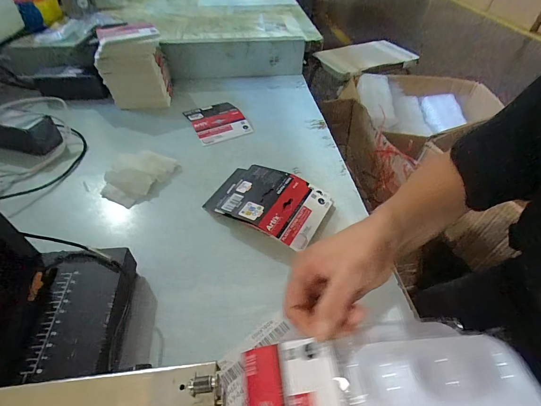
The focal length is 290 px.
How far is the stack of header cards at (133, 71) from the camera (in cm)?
61.0
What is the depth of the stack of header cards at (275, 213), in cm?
41.8
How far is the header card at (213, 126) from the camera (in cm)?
58.4
